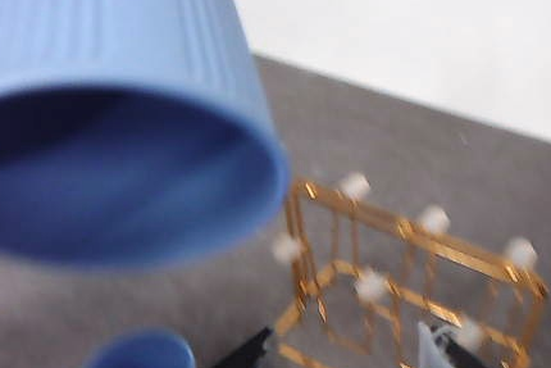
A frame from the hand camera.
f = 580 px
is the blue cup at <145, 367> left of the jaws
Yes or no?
yes

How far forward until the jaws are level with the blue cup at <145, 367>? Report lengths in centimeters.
~29.0 cm

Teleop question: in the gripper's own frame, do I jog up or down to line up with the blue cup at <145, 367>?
down

